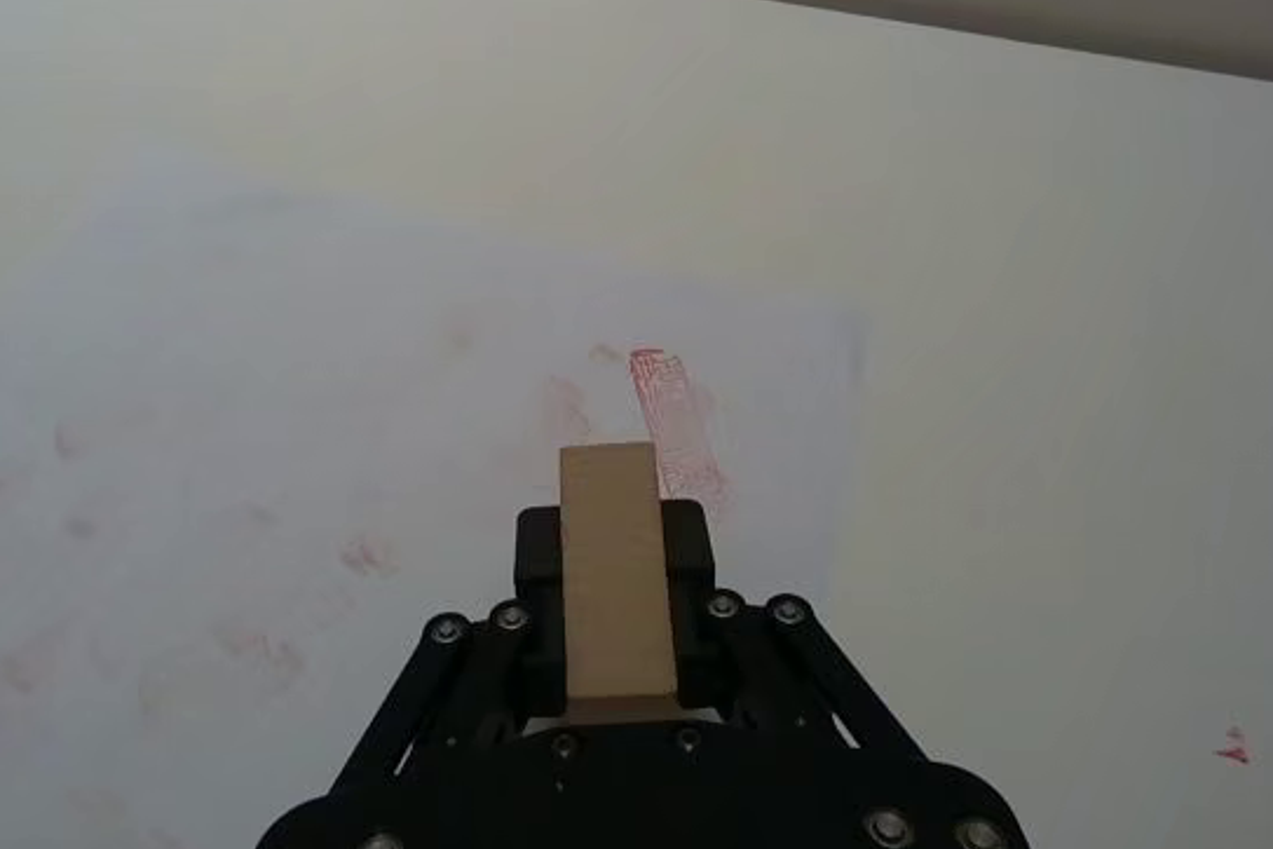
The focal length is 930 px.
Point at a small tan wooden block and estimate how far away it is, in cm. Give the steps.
Position in the image: (622, 662)
Endpoints: (562, 584), (663, 580)
Span in the image = √((663 - 562)² + (584 - 580)²) = 101 px
Actual span ≈ 1.7 cm
Distance = focal length × actual span / span in the image = 930 × 1.7 / 101 = 15.7 cm
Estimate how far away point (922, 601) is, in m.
0.197
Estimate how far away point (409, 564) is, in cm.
20.2
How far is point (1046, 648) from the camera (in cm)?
19.1
